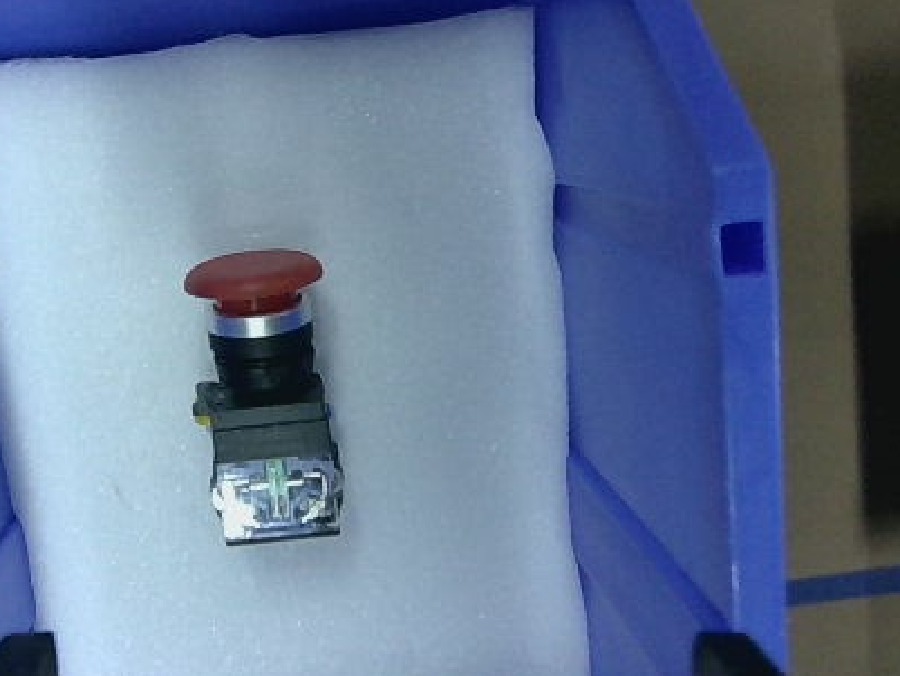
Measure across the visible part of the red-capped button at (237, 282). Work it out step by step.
Real size ≈ 3.4 cm
Edge pixels: (184, 282), (312, 282)
Size in pixels = 312 - 184 = 128 px
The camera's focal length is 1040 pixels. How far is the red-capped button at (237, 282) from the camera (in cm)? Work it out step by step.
Distance = focal length × real size / size in pixels = 1040 × 3.4 / 128 = 27.6 cm
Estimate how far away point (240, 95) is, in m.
0.299
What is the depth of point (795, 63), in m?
0.332
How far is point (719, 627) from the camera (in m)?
0.216
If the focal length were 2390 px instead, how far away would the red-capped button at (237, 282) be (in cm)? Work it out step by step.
Distance = focal length × real size / size in pixels = 2390 × 3.4 / 128 = 63.5 cm
